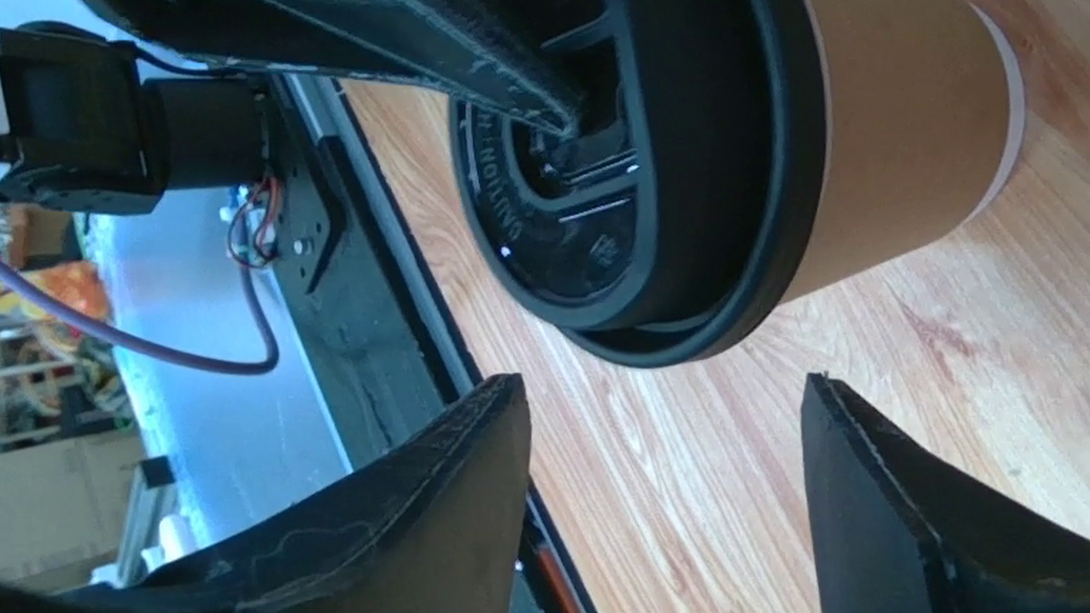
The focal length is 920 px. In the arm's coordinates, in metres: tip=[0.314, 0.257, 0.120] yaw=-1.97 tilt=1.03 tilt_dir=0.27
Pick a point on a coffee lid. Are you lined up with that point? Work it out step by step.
Coffee lid: pixel (642, 217)
Where the gripper would land if lowered vertically: (989, 310)
Offset right in the picture ≈ 0.001 m
Offset up in the picture ≈ 0.029 m
Picture right, in the arm's axes = (cos(yaw), sin(yaw)) = (cos(-1.97), sin(-1.97)) = (-0.389, -0.921)
Picture up, in the arm's axes = (-sin(yaw), cos(yaw)) = (0.921, -0.389)
Move = offset right · picture right + offset up · picture up = 0.001 · (-0.389, -0.921) + 0.029 · (0.921, -0.389) = (0.026, -0.012) m
Target = tip + move = (0.314, 0.257) + (0.026, -0.012) = (0.340, 0.245) m
Length of the move = √(0.026² + (-0.012)²) = 0.029 m
Lined up (within 0.02 m)? 0.029 ≥ 0.02, so no
